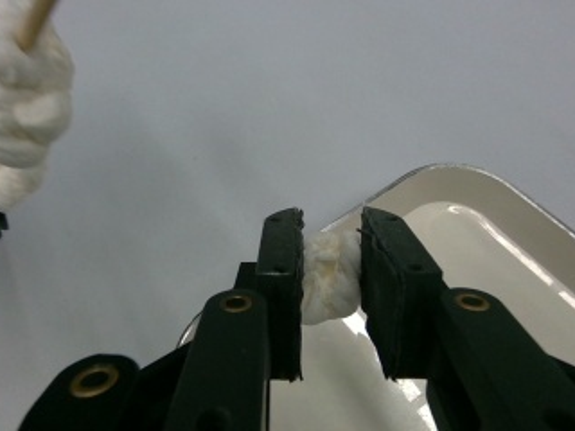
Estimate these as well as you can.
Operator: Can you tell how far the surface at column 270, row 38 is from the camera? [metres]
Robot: 0.252 metres.
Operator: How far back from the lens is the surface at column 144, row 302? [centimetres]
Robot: 16.6 centimetres.
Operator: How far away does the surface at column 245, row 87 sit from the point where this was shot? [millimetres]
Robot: 231 millimetres.
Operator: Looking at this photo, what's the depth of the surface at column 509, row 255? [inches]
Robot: 6.0 inches.
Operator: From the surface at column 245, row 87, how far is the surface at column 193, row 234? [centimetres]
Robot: 10.0 centimetres.
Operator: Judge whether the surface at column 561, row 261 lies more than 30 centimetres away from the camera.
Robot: No.
